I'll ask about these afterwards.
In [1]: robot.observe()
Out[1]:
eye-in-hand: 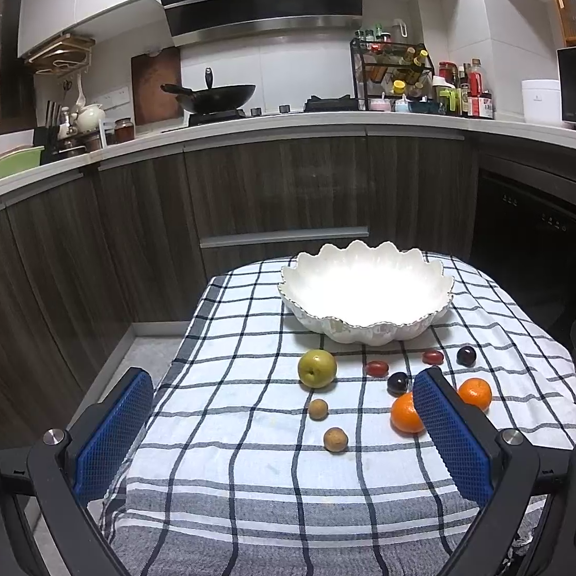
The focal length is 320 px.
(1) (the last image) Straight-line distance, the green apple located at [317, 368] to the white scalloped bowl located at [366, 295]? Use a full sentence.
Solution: The vector from the green apple located at [317, 368] to the white scalloped bowl located at [366, 295] has a length of 23.5 centimeters.
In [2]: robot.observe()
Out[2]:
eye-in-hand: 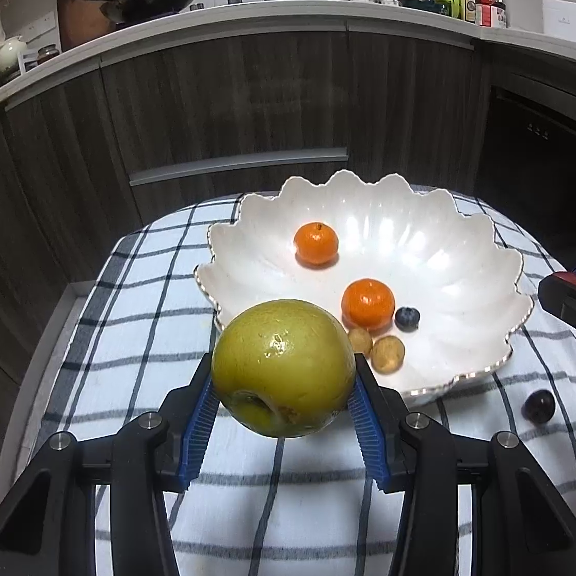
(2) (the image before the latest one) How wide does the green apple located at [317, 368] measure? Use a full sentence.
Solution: The real-world width of the green apple located at [317, 368] is close to 4.6 centimeters.
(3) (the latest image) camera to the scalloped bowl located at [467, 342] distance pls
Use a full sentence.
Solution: The distance between the lens and the scalloped bowl located at [467, 342] is 22.5 centimeters.
